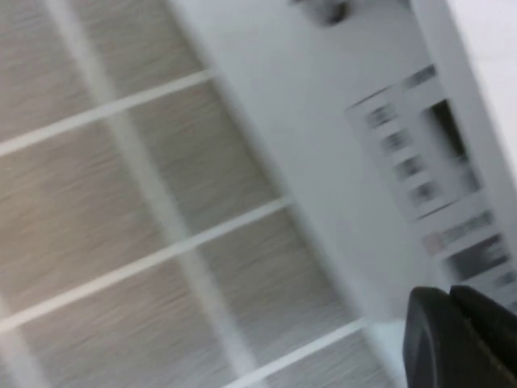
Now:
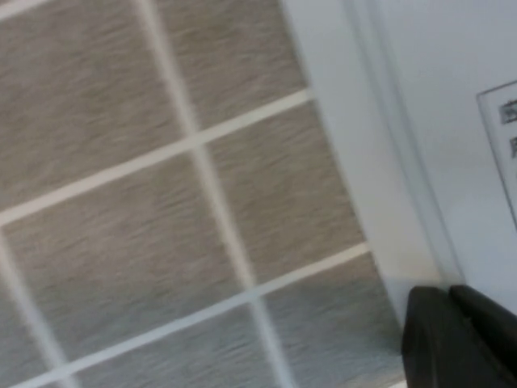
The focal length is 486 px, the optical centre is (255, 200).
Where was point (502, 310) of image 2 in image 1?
on the gripper
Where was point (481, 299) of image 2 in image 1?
on the gripper
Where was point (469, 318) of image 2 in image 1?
on the gripper
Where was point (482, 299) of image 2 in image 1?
on the gripper
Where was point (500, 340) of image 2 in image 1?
on the gripper
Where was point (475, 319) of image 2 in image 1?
on the gripper
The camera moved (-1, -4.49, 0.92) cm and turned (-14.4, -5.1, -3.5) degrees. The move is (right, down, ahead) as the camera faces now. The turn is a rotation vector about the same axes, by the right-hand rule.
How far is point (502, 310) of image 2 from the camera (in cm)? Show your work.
In image 1: it moves with the camera, so can't triangulate
Estimated depth ≈ 9.7 cm
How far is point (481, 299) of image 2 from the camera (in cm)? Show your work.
In image 1: it moves with the camera, so can't triangulate
Estimated depth ≈ 10.2 cm
